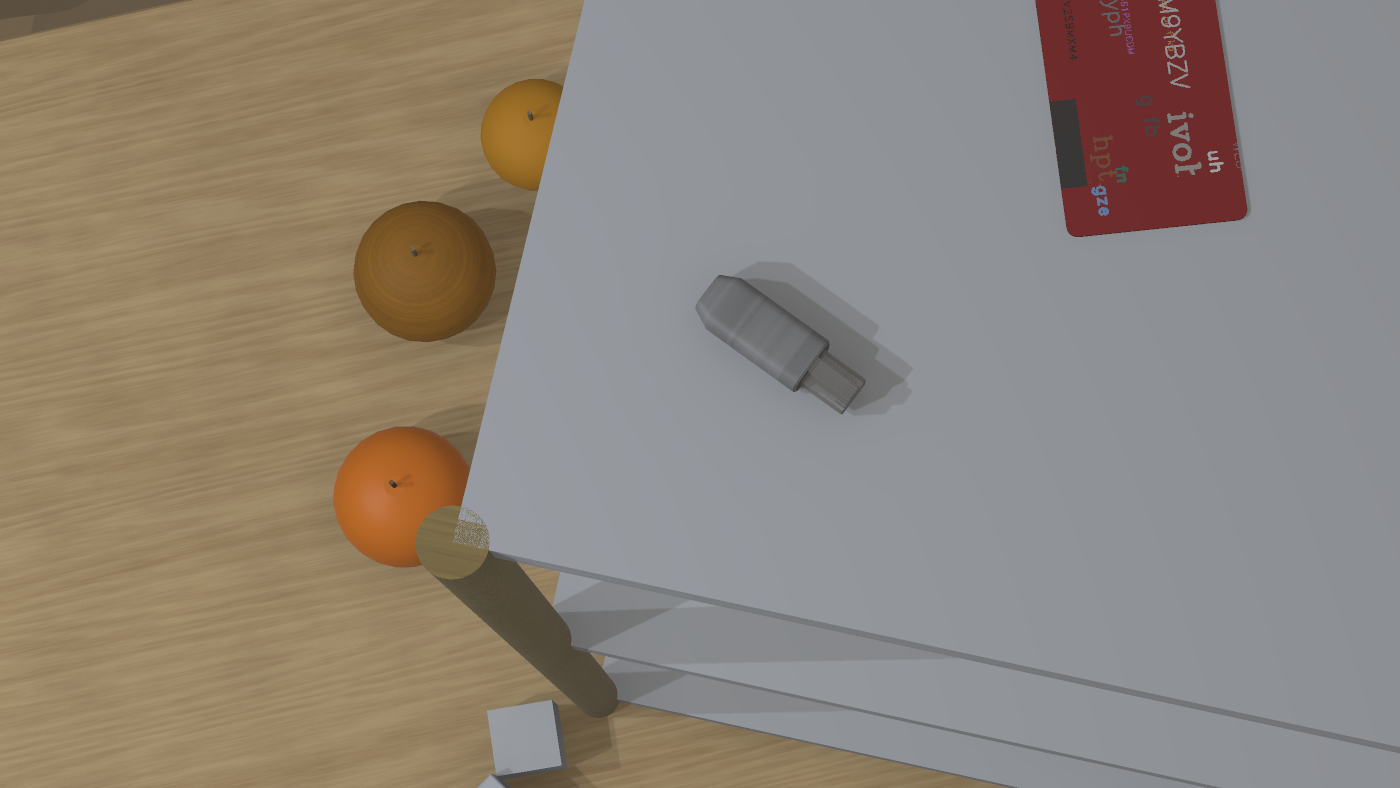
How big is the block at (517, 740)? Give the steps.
Real size ≈ 3.6 cm
Endpoints: (492, 745), (561, 734)
Apparent size = sqrt((561 - 492)^2 + (745 - 734)^2) = 70 px
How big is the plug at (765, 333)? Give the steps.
Real size ≈ 5.4 cm
Endpoints: (706, 291), (854, 397)
Apparent size = sqrt((854 - 706)^2 + (397 - 291)^2) = 182 px
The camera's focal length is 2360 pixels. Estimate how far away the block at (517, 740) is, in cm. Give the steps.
Distance from the camera = focal length * real size / apparent size = 2360 * 3.6 / 70 = 121.4 cm
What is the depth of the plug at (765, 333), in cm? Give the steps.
Distance from the camera = focal length * real size / apparent size = 2360 * 5.4 / 182 = 70.0 cm
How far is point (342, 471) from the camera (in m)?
1.216
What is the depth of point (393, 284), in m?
1.223
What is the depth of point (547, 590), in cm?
125.3
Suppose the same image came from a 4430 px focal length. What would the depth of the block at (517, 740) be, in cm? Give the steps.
Distance from the camera = focal length * real size / apparent size = 4430 * 3.6 / 70 = 227.8 cm
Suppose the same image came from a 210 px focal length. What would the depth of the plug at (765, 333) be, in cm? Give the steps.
Distance from the camera = focal length * real size / apparent size = 210 * 5.4 / 182 = 6.2 cm
